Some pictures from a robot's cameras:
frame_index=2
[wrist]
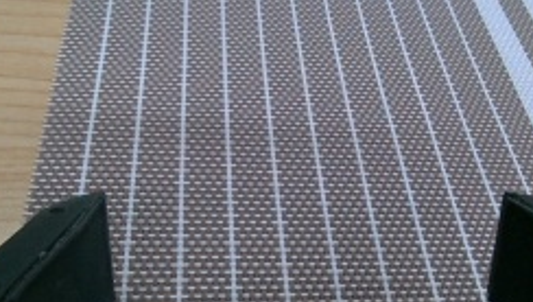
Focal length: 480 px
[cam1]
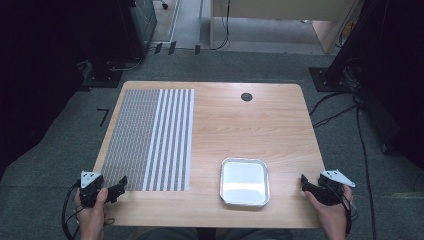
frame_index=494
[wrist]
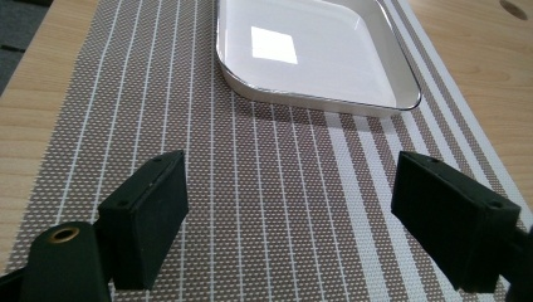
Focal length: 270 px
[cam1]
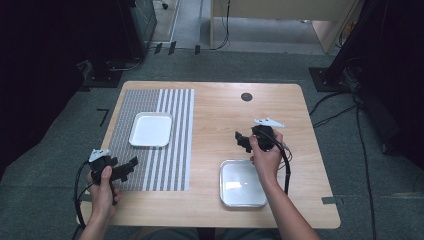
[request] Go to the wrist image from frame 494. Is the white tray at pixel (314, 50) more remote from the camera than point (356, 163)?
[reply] yes
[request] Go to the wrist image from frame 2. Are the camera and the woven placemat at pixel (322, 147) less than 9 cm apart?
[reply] no
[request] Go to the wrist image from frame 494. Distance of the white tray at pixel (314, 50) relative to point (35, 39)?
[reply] 18.3 cm
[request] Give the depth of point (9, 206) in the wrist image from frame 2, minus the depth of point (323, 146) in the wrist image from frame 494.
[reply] -5.6 cm
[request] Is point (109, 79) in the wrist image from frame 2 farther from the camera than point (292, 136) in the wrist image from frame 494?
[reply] no
